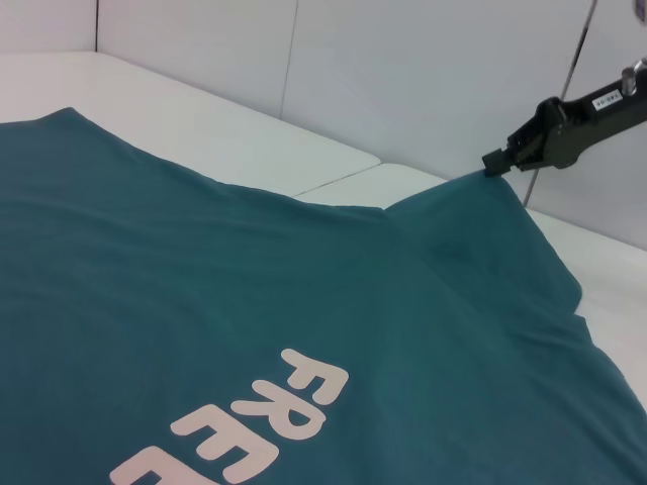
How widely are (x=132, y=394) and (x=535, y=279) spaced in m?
0.359

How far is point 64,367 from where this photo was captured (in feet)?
1.146

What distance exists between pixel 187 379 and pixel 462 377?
18.0 cm

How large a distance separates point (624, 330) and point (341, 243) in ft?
0.832

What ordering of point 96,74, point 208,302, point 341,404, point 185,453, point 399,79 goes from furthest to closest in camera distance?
point 96,74, point 399,79, point 208,302, point 341,404, point 185,453

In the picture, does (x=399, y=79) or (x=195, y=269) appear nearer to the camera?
(x=195, y=269)

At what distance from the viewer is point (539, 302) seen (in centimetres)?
52.1

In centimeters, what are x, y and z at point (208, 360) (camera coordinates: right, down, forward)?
(-6.7, 7.0, 37.9)

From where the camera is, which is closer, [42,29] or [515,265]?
[515,265]

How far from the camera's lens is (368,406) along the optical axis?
1.208 ft

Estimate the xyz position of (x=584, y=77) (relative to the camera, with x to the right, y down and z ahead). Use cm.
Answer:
(30.7, -19.5, 71.5)

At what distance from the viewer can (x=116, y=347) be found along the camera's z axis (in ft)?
1.226

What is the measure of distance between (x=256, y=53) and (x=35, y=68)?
0.325m

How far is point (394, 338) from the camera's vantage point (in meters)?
0.439

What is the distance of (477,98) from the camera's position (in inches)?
30.86

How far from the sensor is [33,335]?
14.53 inches

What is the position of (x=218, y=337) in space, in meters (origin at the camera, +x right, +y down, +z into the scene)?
(-0.064, 0.060, 0.401)

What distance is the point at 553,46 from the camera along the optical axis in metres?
0.723

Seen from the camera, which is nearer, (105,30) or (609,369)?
(609,369)

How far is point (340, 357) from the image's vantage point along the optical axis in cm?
40.7

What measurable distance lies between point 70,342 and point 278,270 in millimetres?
177

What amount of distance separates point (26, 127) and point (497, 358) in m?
0.549

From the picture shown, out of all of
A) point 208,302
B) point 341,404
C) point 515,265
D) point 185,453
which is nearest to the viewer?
point 185,453
